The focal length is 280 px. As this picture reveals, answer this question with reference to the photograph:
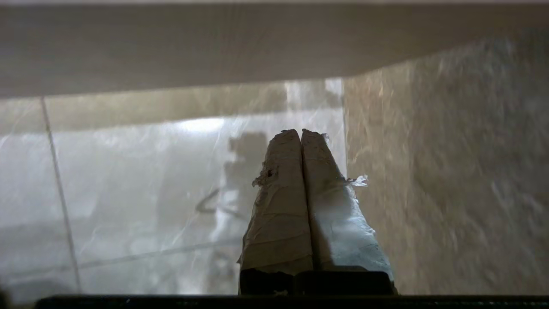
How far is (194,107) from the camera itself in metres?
0.53

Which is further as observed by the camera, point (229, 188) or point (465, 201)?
point (229, 188)

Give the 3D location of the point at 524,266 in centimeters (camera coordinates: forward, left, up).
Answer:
(25.9, -23.7, -10.4)

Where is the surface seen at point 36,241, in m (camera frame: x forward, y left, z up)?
(0.505, 0.440, -0.157)

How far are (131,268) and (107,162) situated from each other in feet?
0.71

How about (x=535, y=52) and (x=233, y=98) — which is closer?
(x=535, y=52)

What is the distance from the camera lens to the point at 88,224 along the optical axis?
20.39 inches

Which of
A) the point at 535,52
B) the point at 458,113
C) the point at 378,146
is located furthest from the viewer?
the point at 378,146

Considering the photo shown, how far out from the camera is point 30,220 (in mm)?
499

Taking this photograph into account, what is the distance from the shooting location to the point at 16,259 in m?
0.50

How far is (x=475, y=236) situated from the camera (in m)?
0.31

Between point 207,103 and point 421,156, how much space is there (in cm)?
38.0

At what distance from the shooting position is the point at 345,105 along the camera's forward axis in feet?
1.87

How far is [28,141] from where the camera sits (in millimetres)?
484

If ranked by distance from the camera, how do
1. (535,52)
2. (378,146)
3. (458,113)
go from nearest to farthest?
(535,52) < (458,113) < (378,146)

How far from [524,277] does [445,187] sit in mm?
115

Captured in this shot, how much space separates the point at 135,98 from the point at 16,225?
0.31 metres

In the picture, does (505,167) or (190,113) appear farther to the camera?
(190,113)

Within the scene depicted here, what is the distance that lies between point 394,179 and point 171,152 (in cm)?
40.3

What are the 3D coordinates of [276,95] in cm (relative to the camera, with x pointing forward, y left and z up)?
(55.5, -0.2, 12.3)

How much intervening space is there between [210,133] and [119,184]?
0.645 feet

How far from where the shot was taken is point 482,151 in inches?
11.28

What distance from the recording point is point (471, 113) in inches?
11.53
